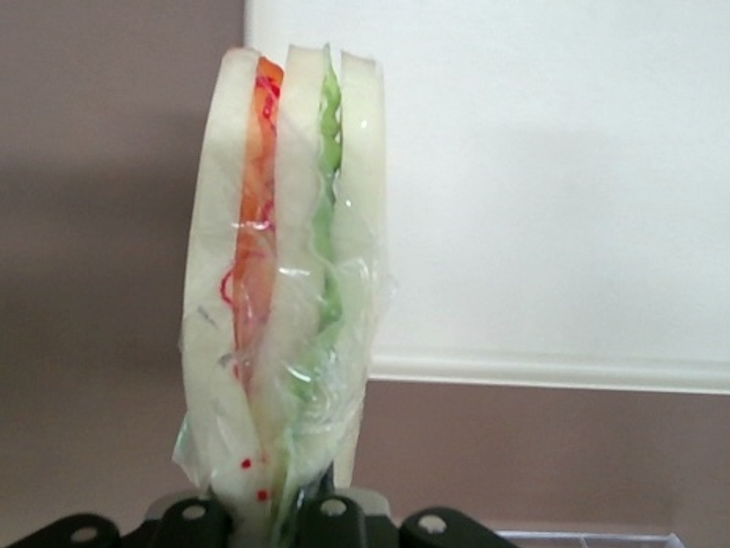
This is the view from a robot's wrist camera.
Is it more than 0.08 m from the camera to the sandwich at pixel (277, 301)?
Yes.
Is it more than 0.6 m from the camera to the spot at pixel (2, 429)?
No.
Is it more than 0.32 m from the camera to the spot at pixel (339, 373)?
No.
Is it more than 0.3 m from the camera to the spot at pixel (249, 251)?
No.
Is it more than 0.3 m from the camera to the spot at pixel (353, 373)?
No.
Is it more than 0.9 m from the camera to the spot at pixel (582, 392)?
No.
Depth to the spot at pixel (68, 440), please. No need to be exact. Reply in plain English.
Somewhere near 0.41 m.
